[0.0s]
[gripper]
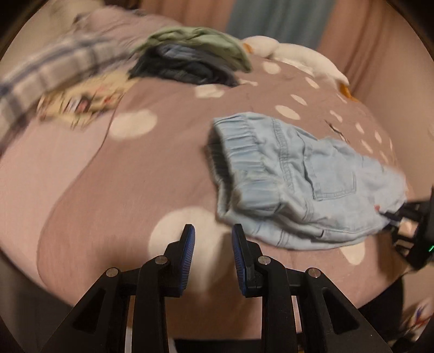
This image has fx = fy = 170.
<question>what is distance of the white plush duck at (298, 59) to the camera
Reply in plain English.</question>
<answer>Looking through the camera, the white plush duck at (298, 59) is about 622 millimetres away.</answer>
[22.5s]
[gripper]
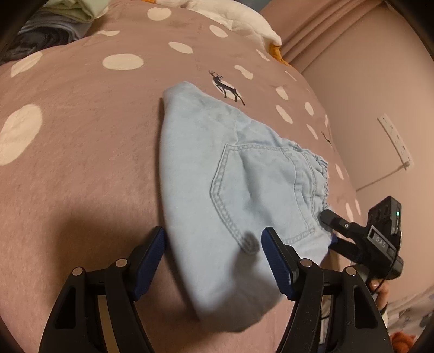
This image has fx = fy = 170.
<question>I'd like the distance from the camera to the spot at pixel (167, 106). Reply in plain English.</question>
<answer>The depth of the spot at pixel (167, 106) is 140 millimetres.</answer>
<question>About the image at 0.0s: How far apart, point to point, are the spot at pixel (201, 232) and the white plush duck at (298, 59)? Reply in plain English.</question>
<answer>From the spot at pixel (201, 232) to the white plush duck at (298, 59) it is 967 millimetres.</answer>
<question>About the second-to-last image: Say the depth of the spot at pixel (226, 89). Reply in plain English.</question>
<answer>The spot at pixel (226, 89) appears at a camera distance of 348 millimetres.</answer>
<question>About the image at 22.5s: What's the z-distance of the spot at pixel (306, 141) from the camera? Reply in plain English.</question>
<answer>The depth of the spot at pixel (306, 141) is 410 millimetres.</answer>
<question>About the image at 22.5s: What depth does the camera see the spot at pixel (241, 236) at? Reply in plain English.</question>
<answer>Along the camera's viewing axis, the spot at pixel (241, 236) is 124 millimetres out.</answer>
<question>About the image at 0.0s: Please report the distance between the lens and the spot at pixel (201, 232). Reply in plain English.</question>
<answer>Relative to the camera, the spot at pixel (201, 232) sits at a depth of 137 millimetres.</answer>
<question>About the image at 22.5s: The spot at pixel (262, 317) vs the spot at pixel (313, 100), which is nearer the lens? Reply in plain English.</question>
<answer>The spot at pixel (262, 317) and the spot at pixel (313, 100) differ in depth, and the closer of them is the spot at pixel (262, 317).</answer>
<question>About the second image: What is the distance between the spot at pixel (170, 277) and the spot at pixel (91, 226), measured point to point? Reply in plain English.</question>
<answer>The 3D distance between the spot at pixel (170, 277) and the spot at pixel (91, 226) comes to 64 millimetres.</answer>
